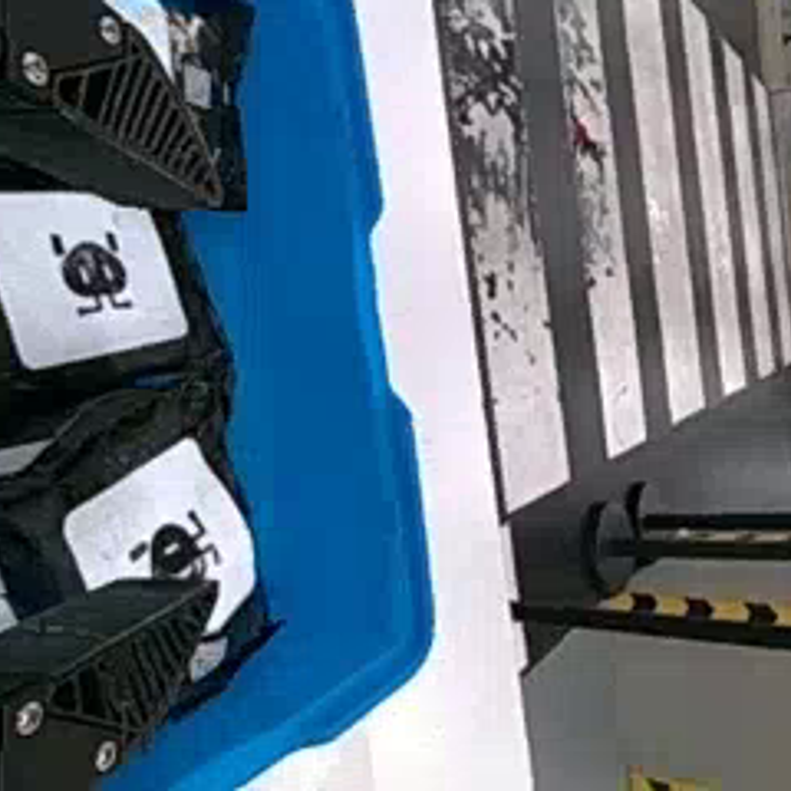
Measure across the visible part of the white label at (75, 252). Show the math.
Actual span ~ 5.4 cm
Edges: (61, 197), (103, 353)
Span in pixels = sqrt((103 - 61)**2 + (353 - 197)**2) = 162 px
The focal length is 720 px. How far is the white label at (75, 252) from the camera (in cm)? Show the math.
Distance = focal length * actual span / span in pixels = 720 * 5.4 / 162 = 24.0 cm
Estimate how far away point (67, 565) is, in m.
0.20
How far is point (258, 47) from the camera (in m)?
0.32
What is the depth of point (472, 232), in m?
1.92
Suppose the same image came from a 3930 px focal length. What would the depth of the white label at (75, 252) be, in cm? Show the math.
Distance = focal length * actual span / span in pixels = 3930 * 5.4 / 162 = 131.0 cm
